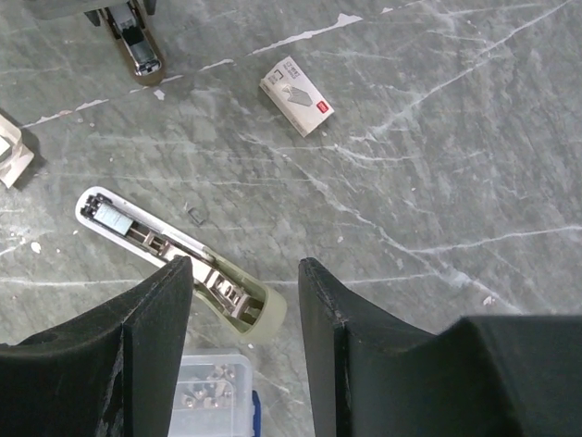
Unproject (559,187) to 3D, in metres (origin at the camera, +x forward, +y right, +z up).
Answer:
(0.372, 0.237, 0.028)

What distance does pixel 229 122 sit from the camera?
0.306 metres

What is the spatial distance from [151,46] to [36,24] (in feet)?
0.278

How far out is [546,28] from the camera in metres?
0.374

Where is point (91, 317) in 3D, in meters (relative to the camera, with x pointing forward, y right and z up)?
(0.087, -0.045, -0.022)

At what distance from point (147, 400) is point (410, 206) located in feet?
0.941

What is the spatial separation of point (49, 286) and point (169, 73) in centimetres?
17.9

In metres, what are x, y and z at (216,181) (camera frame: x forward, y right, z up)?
(0.303, -0.058, 0.028)

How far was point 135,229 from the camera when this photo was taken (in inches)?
10.53

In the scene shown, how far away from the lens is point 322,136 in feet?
1.060

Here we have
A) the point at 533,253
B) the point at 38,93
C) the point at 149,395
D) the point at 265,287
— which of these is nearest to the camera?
the point at 149,395

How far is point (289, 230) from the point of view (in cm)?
31.5

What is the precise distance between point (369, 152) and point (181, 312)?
0.790 feet

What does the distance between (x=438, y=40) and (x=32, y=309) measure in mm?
384

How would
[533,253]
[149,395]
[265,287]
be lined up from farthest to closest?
1. [533,253]
2. [265,287]
3. [149,395]

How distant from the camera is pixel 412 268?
33.7 cm

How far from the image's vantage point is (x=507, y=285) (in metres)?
0.357

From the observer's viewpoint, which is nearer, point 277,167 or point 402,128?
point 277,167

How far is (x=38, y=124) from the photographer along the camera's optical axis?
0.275 meters

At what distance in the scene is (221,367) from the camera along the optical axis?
11.55 inches

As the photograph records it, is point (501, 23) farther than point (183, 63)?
Yes

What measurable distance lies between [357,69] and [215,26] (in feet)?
0.391
